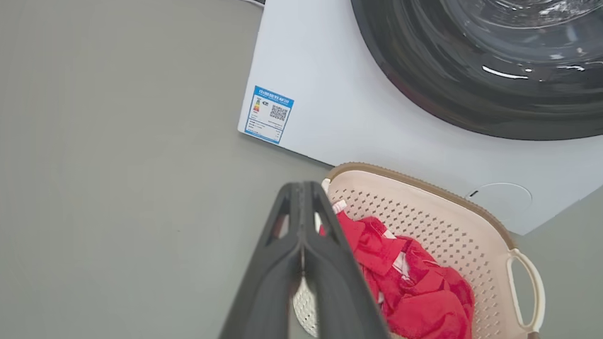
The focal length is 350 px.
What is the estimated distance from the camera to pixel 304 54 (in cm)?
48.6

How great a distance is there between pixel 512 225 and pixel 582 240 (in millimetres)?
260

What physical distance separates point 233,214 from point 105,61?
0.39 meters

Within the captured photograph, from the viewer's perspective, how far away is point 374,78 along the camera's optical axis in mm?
490

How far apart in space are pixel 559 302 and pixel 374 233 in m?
0.40

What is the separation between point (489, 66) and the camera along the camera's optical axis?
1.444 feet

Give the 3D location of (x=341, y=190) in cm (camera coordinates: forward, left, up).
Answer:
(49.8, -5.7, -3.1)

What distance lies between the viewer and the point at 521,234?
0.66 metres

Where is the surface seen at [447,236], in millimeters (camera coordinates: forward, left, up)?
(539, -227, -105)

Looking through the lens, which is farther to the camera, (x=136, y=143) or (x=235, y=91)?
(x=235, y=91)

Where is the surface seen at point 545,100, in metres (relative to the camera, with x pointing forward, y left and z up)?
(0.448, -0.321, 0.090)

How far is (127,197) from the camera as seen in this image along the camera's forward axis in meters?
0.49

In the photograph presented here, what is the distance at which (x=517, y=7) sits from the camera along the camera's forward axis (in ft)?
1.38

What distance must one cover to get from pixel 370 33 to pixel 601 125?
13.25 inches

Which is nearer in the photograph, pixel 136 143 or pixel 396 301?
pixel 396 301

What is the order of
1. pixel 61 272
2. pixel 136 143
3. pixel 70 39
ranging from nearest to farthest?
pixel 61 272 < pixel 136 143 < pixel 70 39

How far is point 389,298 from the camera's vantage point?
0.47 metres

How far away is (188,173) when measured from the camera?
55.7cm

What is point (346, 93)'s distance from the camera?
1.686 feet

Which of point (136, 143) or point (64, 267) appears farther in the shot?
point (136, 143)

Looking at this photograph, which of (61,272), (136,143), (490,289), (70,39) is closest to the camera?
(61,272)

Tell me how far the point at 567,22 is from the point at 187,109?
23.33 inches

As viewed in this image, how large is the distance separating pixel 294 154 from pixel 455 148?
0.28 m
